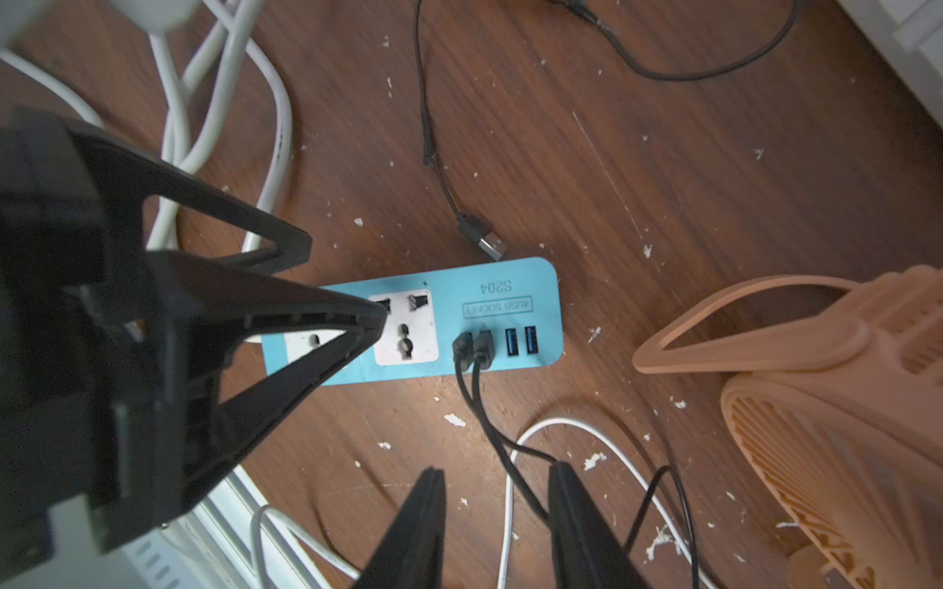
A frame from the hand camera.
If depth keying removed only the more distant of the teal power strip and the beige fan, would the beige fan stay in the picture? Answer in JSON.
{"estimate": "yes"}
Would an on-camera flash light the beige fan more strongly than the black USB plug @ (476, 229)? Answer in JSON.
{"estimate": "yes"}
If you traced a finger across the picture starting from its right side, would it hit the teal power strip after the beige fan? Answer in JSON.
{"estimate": "yes"}
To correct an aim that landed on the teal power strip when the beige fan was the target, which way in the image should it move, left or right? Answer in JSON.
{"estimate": "right"}
